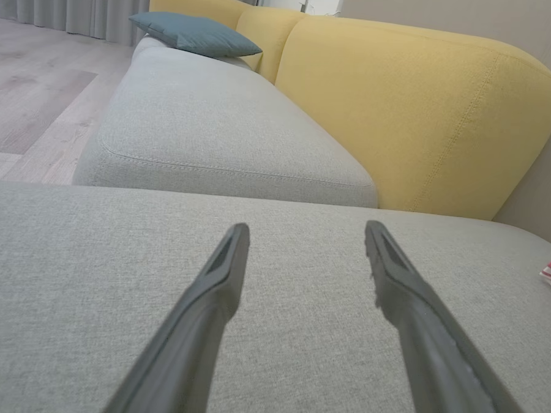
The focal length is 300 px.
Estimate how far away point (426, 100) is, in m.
0.615
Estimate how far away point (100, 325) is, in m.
0.165
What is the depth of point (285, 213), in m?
0.350
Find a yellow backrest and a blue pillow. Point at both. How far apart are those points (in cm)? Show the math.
Yellow backrest: at (436, 101), depth ≈ 59.4 cm
Blue pillow: at (194, 34), depth ≈ 134.1 cm
Difference in the image plane ≈ 95.3 cm
Depth difference = 134.1 − 59.4 = 74.7 cm
Distance = √(difference in the image plane² + depth difference²) = √(95.3² + 74.7²) = 121.1 cm
